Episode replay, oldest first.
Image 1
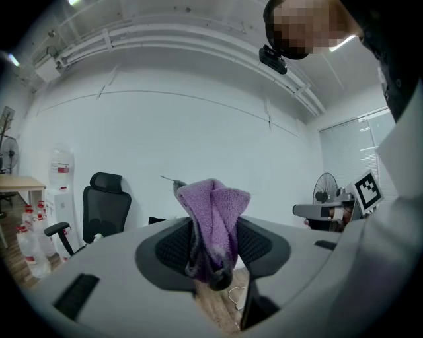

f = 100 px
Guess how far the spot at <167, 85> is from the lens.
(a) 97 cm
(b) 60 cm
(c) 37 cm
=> (a) 97 cm
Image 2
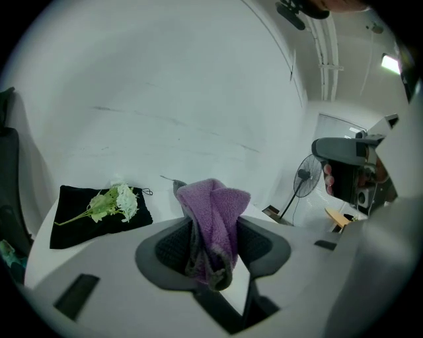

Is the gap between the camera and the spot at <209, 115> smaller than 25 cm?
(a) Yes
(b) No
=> (b) No
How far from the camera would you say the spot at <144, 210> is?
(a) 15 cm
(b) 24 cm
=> (b) 24 cm
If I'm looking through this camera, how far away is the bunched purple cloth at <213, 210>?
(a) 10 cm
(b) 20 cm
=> (a) 10 cm
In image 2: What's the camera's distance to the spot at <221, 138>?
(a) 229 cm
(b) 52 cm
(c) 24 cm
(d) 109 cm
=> (b) 52 cm
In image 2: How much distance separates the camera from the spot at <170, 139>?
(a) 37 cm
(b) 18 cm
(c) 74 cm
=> (a) 37 cm
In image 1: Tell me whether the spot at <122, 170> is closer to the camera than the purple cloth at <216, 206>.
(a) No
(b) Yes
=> (a) No
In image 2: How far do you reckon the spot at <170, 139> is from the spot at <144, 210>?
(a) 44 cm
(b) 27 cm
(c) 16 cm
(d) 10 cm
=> (b) 27 cm
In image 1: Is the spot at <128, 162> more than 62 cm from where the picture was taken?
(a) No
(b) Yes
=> (b) Yes
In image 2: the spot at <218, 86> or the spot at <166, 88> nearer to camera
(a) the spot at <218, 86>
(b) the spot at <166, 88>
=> (b) the spot at <166, 88>
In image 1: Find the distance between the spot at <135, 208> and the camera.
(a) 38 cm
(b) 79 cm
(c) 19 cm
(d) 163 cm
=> (b) 79 cm
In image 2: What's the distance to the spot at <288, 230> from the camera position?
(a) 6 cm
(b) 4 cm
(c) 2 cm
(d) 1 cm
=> (a) 6 cm
